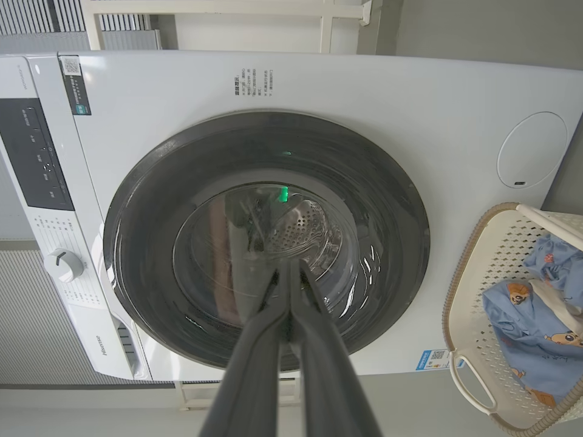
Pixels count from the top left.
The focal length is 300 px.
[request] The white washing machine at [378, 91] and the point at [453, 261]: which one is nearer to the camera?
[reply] white washing machine at [378, 91]
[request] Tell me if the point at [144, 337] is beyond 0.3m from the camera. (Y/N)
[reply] Y
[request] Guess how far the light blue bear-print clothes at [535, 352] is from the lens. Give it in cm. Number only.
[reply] 42.6
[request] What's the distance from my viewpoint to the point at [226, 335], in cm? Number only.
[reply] 52.0
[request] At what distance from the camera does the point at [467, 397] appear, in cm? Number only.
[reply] 44.4
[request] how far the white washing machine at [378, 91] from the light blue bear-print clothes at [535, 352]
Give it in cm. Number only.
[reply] 42.3
